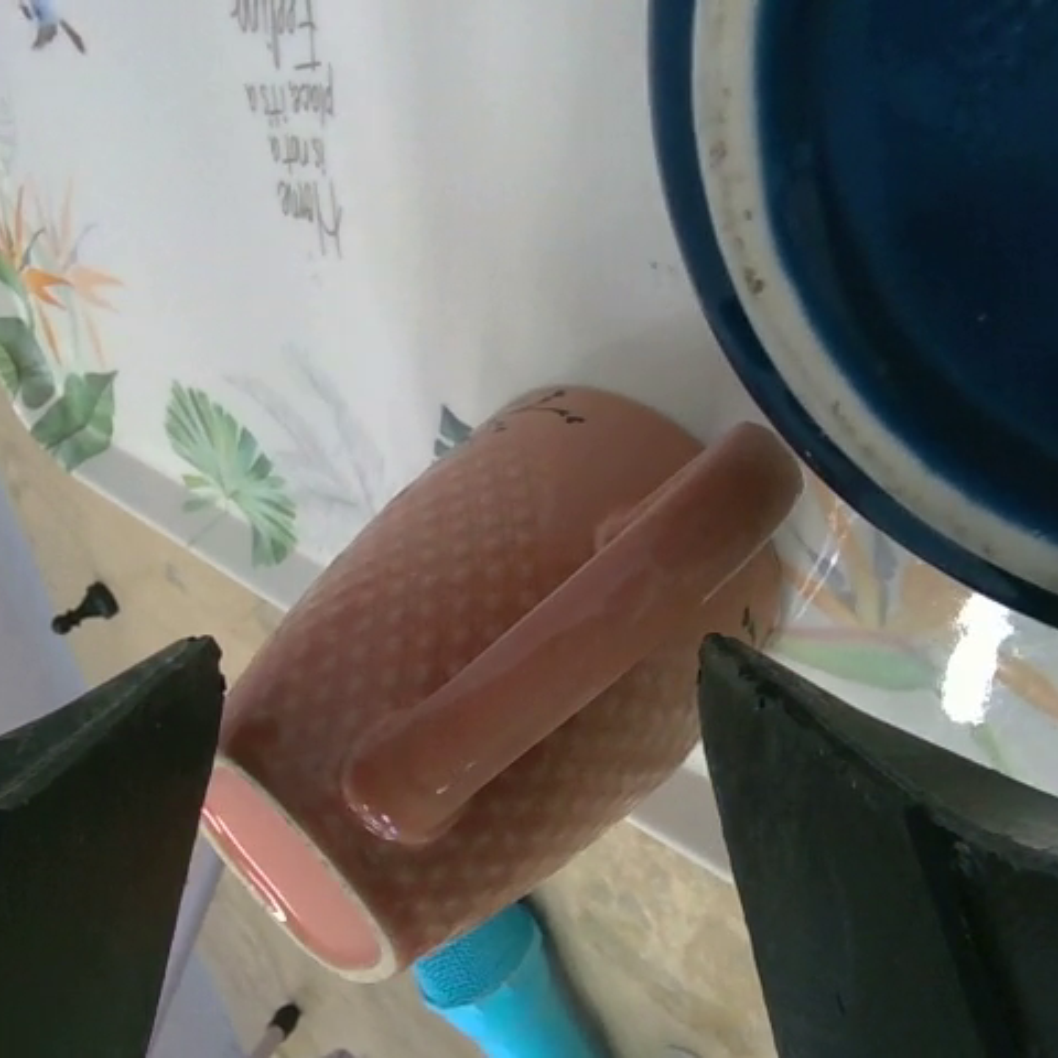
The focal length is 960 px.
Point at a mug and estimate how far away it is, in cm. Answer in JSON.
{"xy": [461, 717], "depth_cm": 14.0}
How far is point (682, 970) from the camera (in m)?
0.309
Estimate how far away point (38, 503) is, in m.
0.513
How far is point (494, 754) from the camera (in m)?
0.140
